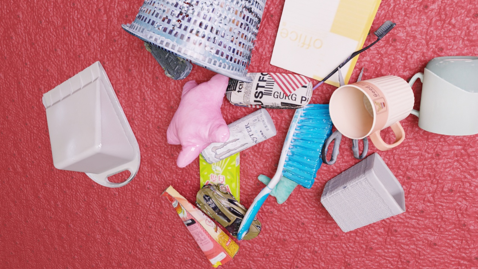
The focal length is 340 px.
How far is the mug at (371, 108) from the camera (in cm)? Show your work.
Opposite edges: (328, 105), (414, 105)
Actual span across the line of sight ~ 13.2 cm
Span in the image = 414 - 328 = 86 px
Distance from the camera = focal length * actual span / span in the image = 340 * 13.2 / 86 = 52.2 cm
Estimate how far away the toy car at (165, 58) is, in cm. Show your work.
Opposite edges: (144, 44), (192, 67)
Actual span across the line of sight ~ 10.8 cm
Span in the image = sqrt((192 - 144)**2 + (67 - 44)**2) = 53 px
Distance from the camera = focal length * actual span / span in the image = 340 * 10.8 / 53 = 69.3 cm
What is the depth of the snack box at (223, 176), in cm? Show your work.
Opposite edges: (237, 153), (237, 201)
Actual span across the line of sight ~ 10.5 cm
Span in the image = 201 - 153 = 48 px
Distance from the camera = focal length * actual span / span in the image = 340 * 10.5 / 48 = 74.4 cm
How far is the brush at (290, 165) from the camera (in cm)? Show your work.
Opposite edges: (307, 105), (242, 239)
Actual span across the line of sight ~ 28.0 cm
Span in the image = sqrt((307 - 242)**2 + (239 - 105)**2) = 149 px
Distance from the camera = focal length * actual span / span in the image = 340 * 28.0 / 149 = 63.9 cm
